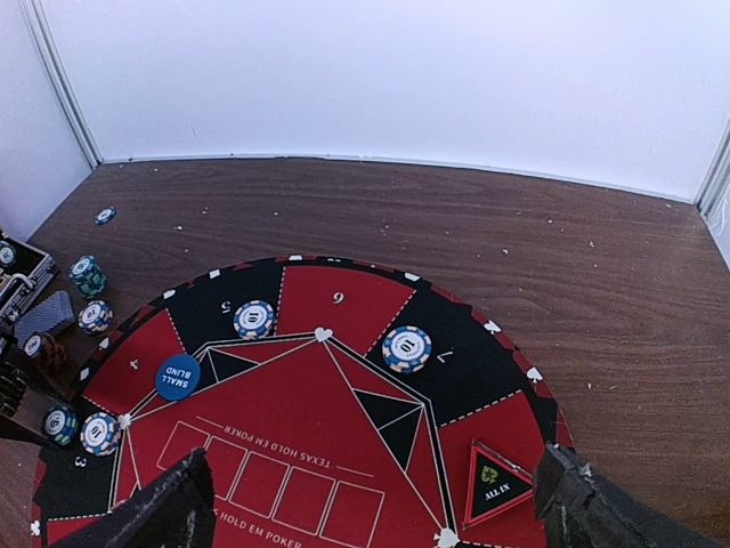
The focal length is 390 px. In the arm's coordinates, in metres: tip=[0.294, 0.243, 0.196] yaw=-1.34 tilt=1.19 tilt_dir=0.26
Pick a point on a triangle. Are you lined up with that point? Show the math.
Triangle: at (383, 410)
Where the gripper would land, going straight down: (398, 536)
Offset right in the image ≈ -0.007 m
Offset up in the image ≈ 0.100 m
Image right, in the arm's axes = (cos(yaw), sin(yaw)) = (cos(-1.34), sin(-1.34)) = (0.229, -0.973)
Image up, in the arm's axes = (-sin(yaw), cos(yaw)) = (0.973, 0.229)
Move = offset right * image right + offset up * image up = -0.007 * (0.229, -0.973) + 0.100 * (0.973, 0.229) = (0.096, 0.030) m
Target = tip + move = (0.294, 0.243) + (0.096, 0.030) = (0.390, 0.273) m
Distance to move = sqrt(0.096^2 + 0.030^2) = 0.101 m
Lined up (within 0.02 m)? 0.101 >= 0.02, so no
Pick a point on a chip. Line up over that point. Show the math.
Chip: at (254, 316)
Where the gripper would land, going straight down: (398, 536)
Offset right in the image ≈ -0.125 m
Offset up in the image ≈ 0.192 m
Image right, in the arm's axes = (cos(yaw), sin(yaw)) = (cos(-1.34), sin(-1.34)) = (0.229, -0.973)
Image up, in the arm's axes = (-sin(yaw), cos(yaw)) = (0.973, 0.229)
Move = offset right * image right + offset up * image up = -0.125 * (0.229, -0.973) + 0.192 * (0.973, 0.229) = (0.158, 0.166) m
Target = tip + move = (0.294, 0.243) + (0.158, 0.166) = (0.452, 0.409) m
Distance to move = sqrt(0.158^2 + 0.166^2) = 0.229 m
Lined up before the move (within 0.02 m)? 0.229 >= 0.02, so no
